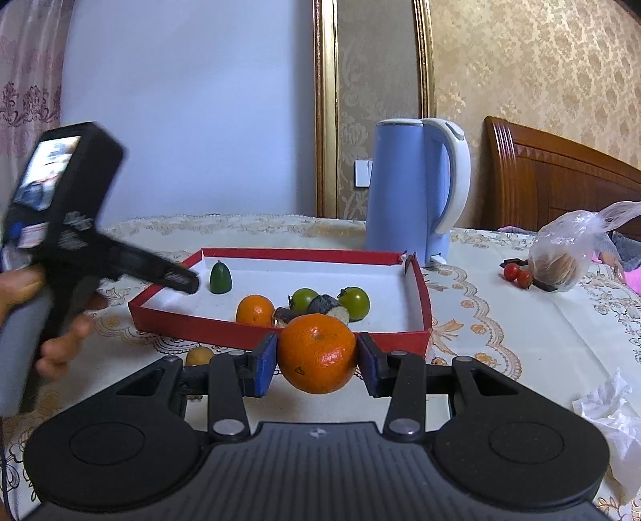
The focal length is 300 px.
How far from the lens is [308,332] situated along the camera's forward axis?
0.129 metres

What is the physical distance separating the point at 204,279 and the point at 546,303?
0.492 m

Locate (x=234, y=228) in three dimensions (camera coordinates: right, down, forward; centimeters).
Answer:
(-18.9, -8.9, 66.2)

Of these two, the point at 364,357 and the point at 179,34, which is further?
the point at 179,34

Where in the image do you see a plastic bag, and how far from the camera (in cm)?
(565, 253), 31.8 cm

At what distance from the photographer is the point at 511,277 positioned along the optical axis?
1.280 feet

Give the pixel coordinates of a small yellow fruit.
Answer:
(200, 356)

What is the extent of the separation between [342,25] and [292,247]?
835 mm

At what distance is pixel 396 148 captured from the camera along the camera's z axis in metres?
0.411

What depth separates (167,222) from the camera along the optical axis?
0.787 meters

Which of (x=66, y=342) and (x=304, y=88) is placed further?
(x=304, y=88)

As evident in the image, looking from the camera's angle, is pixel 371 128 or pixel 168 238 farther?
pixel 371 128

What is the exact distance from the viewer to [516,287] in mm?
374

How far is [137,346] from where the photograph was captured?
269 millimetres

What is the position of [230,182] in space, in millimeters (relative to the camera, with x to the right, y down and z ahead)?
(-327, -319, 1061)

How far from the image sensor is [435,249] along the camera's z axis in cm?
44.1

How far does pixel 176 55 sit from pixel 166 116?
0.872ft

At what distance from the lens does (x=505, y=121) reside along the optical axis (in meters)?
0.868

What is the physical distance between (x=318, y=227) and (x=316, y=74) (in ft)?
1.817
